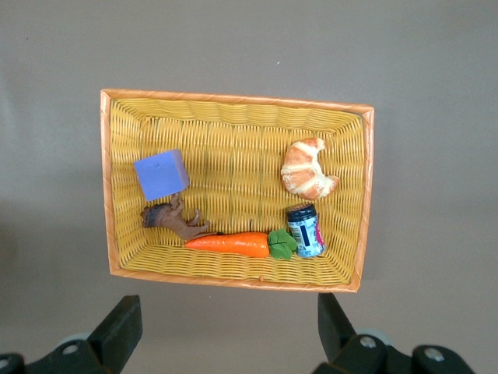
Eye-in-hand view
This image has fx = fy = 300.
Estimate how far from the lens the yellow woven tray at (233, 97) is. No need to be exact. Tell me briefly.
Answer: I'd estimate 42 centimeters.
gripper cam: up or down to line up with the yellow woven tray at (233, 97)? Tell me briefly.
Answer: Up, in the camera frame.
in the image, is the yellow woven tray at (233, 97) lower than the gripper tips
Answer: No.
